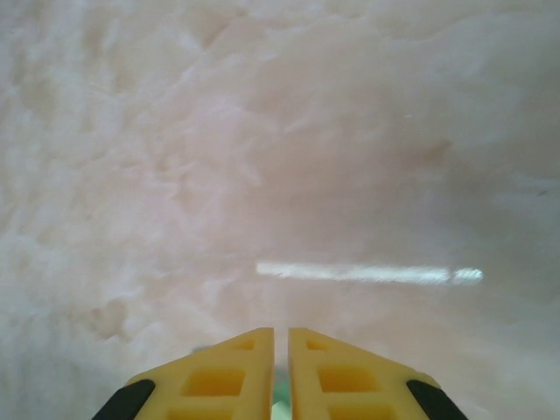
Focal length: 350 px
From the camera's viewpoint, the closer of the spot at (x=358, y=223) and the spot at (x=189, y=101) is the spot at (x=358, y=223).
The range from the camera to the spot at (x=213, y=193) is 18.4 centimeters.
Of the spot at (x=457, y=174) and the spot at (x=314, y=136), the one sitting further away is the spot at (x=314, y=136).
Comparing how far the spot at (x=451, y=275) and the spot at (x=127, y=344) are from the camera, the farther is the spot at (x=127, y=344).
